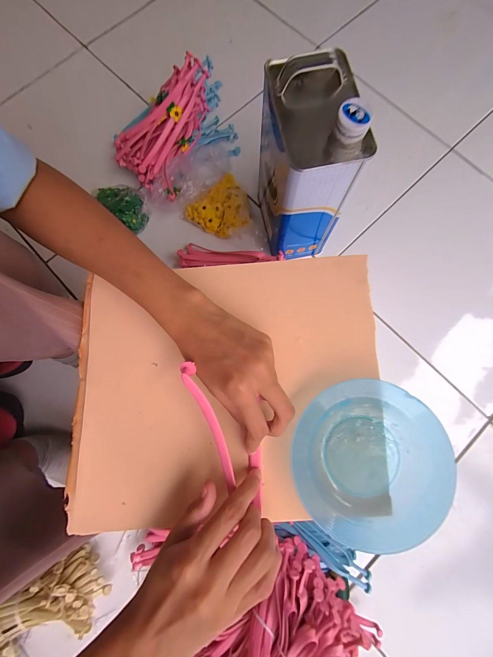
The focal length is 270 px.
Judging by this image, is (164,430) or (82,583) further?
(82,583)

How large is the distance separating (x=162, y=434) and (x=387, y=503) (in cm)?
20.8

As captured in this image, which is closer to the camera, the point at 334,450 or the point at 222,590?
the point at 222,590

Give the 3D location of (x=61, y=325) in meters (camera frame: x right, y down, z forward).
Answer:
(-0.162, -0.003, 0.240)

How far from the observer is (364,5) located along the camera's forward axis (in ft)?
2.142

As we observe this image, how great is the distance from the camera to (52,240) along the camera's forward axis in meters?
0.239

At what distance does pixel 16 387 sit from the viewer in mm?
493

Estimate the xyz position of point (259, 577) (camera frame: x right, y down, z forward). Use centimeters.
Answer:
(0.9, 17.0, 18.7)

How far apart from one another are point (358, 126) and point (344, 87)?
0.105m

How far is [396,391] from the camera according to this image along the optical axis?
0.237 meters

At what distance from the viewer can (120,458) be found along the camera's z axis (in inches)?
9.75

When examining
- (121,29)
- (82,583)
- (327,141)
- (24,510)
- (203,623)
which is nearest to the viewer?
(203,623)

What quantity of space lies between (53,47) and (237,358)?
980 mm

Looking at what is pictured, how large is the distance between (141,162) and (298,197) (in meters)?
0.337

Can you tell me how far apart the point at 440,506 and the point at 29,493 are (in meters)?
0.419

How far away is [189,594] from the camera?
0.576 ft

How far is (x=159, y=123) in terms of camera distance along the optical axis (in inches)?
19.31

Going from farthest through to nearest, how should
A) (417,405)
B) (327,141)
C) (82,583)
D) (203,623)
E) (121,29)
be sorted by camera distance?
(121,29) > (82,583) > (327,141) > (417,405) > (203,623)

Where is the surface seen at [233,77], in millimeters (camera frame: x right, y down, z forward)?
(-36, -681, 741)

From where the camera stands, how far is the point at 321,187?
0.352 meters

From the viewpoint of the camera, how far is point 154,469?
24.7 cm

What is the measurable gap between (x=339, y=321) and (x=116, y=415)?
0.762ft
